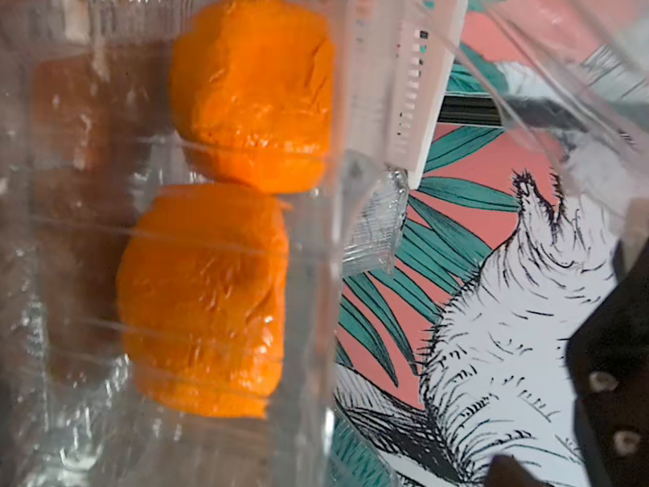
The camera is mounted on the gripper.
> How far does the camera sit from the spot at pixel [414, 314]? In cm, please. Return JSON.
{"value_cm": 78.9}
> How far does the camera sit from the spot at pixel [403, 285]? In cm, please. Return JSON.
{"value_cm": 80.1}
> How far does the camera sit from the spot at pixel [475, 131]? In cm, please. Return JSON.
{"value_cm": 86.8}
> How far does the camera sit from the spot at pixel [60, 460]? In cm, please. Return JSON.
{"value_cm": 12.6}
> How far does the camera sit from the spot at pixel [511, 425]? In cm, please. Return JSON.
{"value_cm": 74.9}
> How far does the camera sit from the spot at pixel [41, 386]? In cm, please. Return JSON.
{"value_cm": 11.4}
